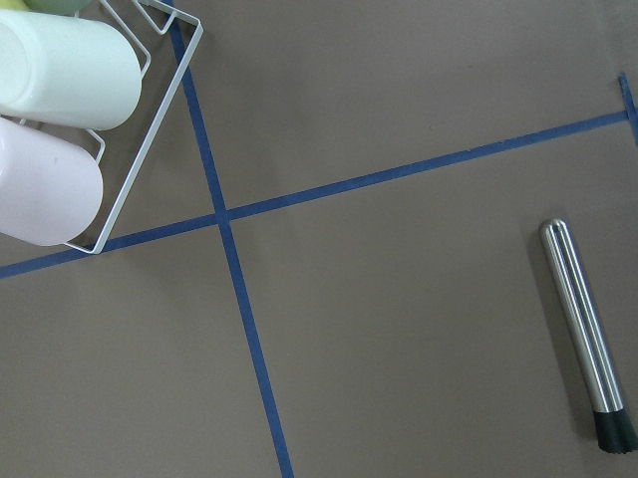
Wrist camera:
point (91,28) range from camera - 28.8 cm
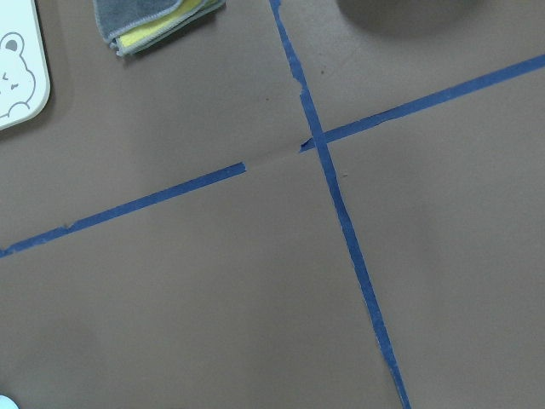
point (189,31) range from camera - 38.1 cm
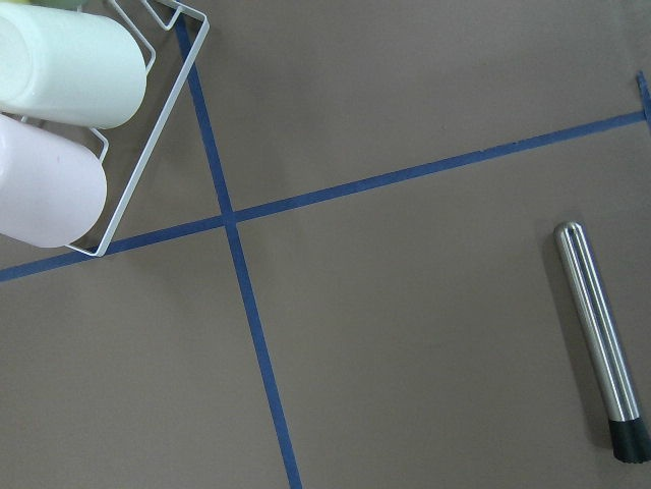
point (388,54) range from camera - 42.6 cm
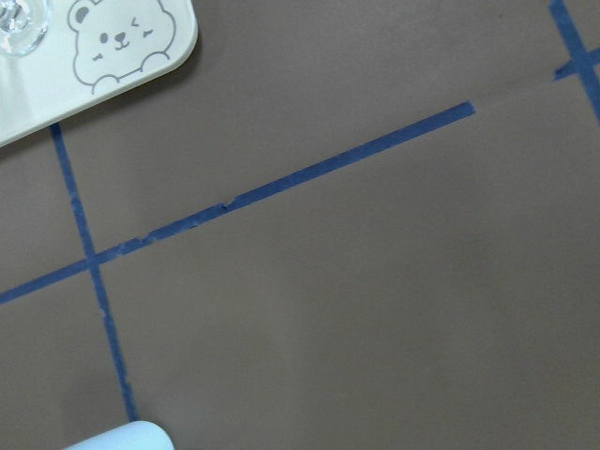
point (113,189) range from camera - 36.9 cm
